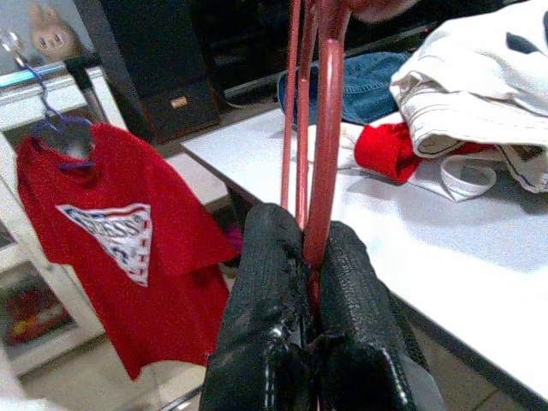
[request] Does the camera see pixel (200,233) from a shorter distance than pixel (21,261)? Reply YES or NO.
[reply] YES
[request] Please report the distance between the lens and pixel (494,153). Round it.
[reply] Close to 29 cm.
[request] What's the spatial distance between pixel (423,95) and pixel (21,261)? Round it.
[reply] ~112 cm
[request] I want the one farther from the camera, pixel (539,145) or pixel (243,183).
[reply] It would be pixel (243,183).
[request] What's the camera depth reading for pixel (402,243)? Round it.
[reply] It's 29 cm away.
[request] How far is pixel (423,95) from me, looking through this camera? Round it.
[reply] It's 33 cm away.
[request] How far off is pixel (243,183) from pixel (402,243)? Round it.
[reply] That's roughly 23 cm.
